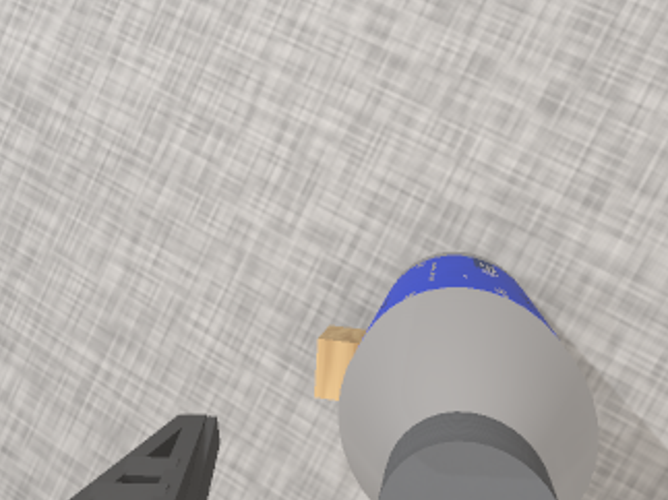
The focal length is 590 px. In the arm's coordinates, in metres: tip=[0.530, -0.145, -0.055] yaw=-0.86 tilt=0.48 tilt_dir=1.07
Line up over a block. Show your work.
Block: at (334, 358)
Spot straight below the gripper: (472, 376)
Offset right in the image ≈ -0.048 m
Offset up in the image ≈ -0.028 m (as if seen from straight overhead; perspective puts the point's pixel above the landing spot)
Image right, in the arm's axes = (cos(yaw), sin(yaw)) = (cos(-0.86), sin(-0.86)) = (0.652, -0.758)
Image up, in the arm's axes = (-sin(yaw), cos(yaw)) = (0.758, 0.652)
Move = offset right × image right + offset up × image up = -0.048 × (0.652, -0.758) + (-0.028) × (0.758, 0.652) = (-0.053, 0.018) m
Goal = tip + move = (0.530, -0.145) + (-0.053, 0.018) = (0.477, -0.127) m
Distance to move = √((-0.053)² + 0.018²) = 0.056 m
Lined up to begin with (within 0.02 m)? 0.056 ≥ 0.02, so no
